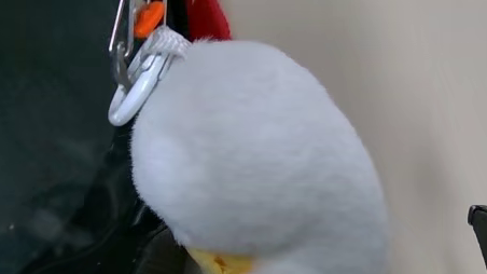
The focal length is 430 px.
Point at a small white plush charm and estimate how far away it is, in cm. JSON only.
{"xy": [251, 165], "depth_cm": 7.2}
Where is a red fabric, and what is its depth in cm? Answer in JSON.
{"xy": [208, 23], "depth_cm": 10.8}
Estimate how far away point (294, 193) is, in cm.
7.4
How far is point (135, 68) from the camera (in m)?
0.091
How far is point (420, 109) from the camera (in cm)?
12.7
